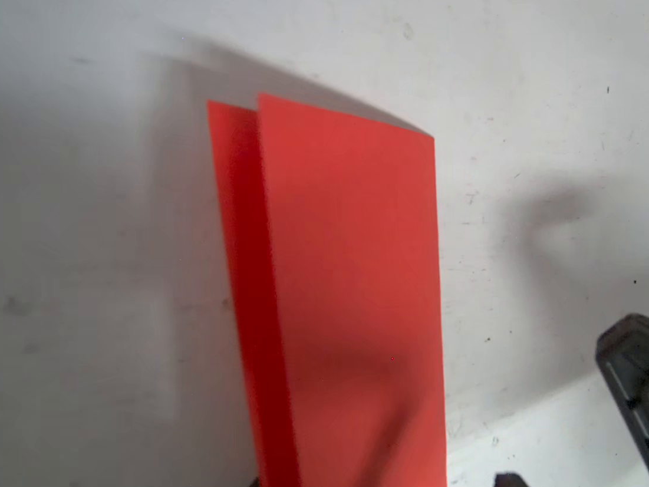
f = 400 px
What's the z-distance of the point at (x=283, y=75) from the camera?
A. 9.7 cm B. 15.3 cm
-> A. 9.7 cm
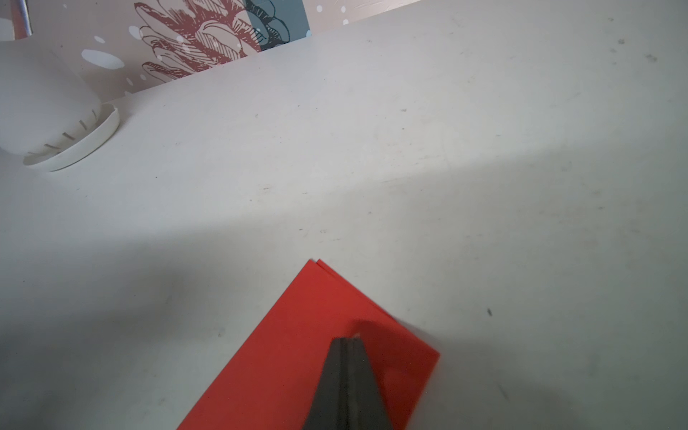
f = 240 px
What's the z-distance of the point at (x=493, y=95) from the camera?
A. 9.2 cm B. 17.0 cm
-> B. 17.0 cm
